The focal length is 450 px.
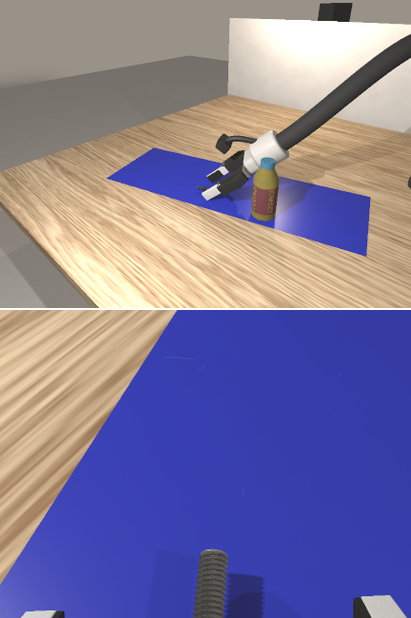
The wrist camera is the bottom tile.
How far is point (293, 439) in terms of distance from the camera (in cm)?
16.0

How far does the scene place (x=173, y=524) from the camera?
141mm

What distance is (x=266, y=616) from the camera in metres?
0.122

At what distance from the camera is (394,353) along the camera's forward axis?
0.187 metres

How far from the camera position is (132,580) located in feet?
0.427

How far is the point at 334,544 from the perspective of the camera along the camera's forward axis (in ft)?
0.439

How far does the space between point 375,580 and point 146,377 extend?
0.374ft

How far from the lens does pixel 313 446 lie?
6.21 inches

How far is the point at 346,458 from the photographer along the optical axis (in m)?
0.154

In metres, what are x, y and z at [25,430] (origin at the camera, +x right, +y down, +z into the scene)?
(-0.063, -0.012, 0.167)

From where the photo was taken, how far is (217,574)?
0.380 feet

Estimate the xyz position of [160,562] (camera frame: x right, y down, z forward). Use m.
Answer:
(-0.013, 0.029, 0.133)

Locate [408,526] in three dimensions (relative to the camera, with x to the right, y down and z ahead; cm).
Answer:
(6.4, 2.0, 13.6)
